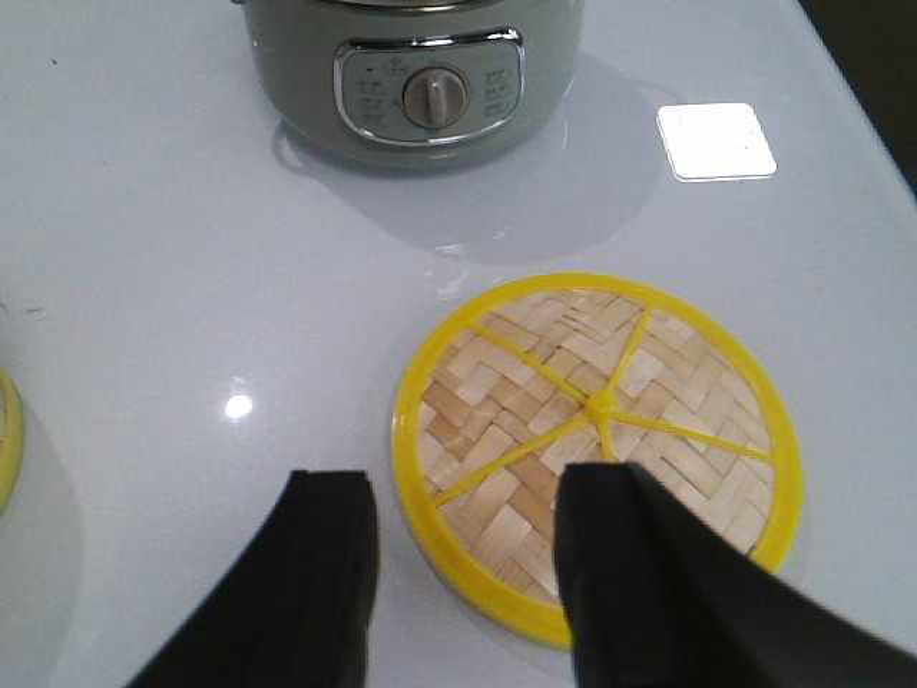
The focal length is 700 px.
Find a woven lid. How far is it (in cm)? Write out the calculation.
Location: (559, 371)
Edge pixels: (407, 513), (767, 379)
Apparent span = sqrt((767 - 407)**2 + (513 - 379)**2) = 384 px
Actual span ~ 22.0 cm
Distance from the camera = focal length * actual span / apparent span = 700 * 22.0 / 384 = 40.1 cm
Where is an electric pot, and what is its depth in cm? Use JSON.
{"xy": [387, 82], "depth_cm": 43.6}
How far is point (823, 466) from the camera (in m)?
0.402
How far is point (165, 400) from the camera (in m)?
0.421
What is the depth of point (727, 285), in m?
0.474
